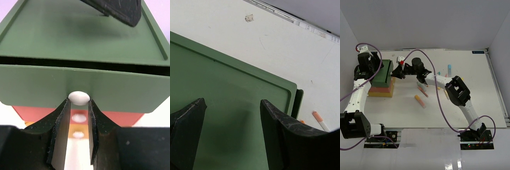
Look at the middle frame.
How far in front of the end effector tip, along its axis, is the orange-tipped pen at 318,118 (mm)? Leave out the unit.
120
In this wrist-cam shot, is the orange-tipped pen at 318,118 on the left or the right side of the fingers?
right
